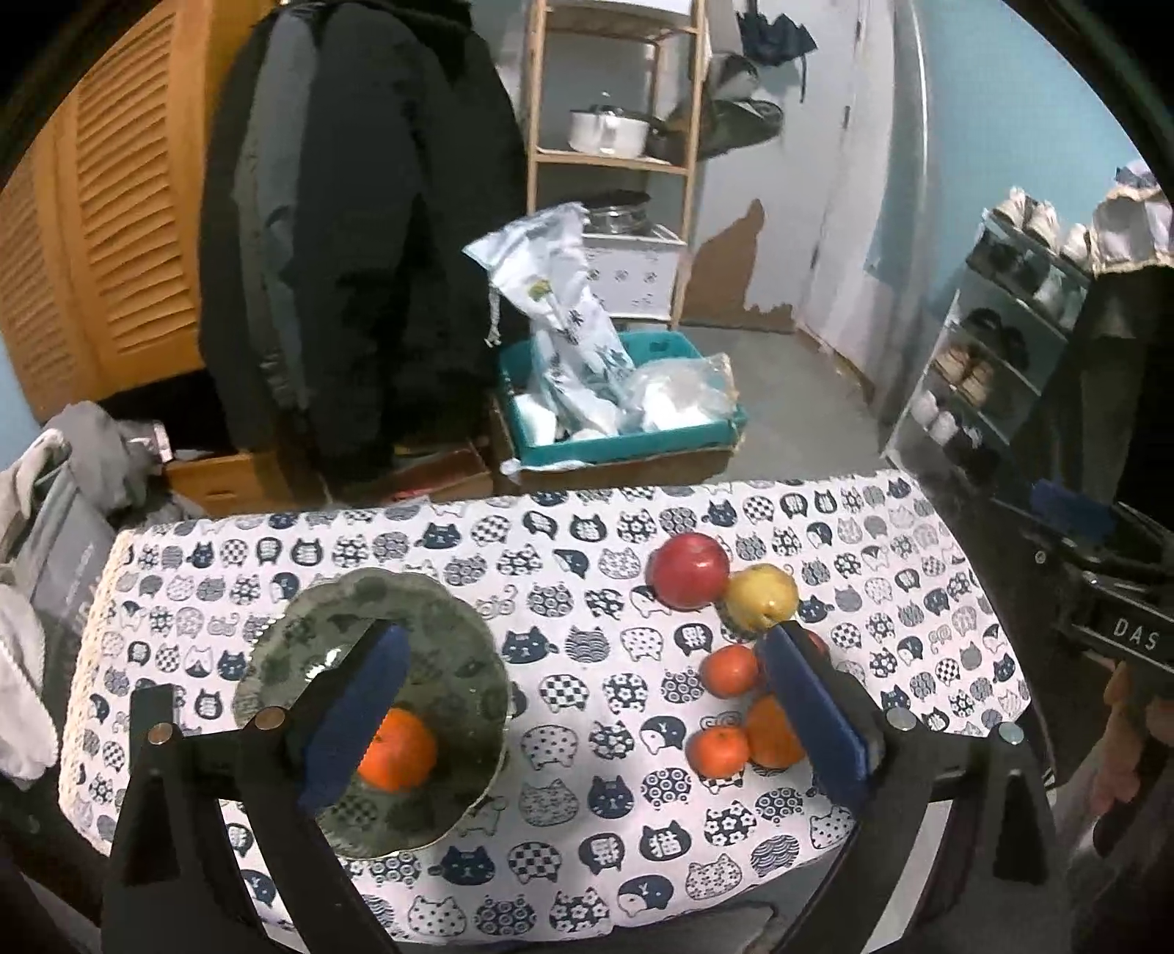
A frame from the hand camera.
Query: If a second camera were placed far out along the first camera's view direction, facing back at it, which object would it see as closer, the red apple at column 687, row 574 or the orange at column 401, row 753?
Result: the red apple
Query: Is the orange at column 401, row 753 lost if only the left half of the frame is kept?
Result: no
Query: Viewing this image upside down (turned, not mirrored), which side of the orange at column 401, row 753 is the yellow pear on, right or left?
Result: left
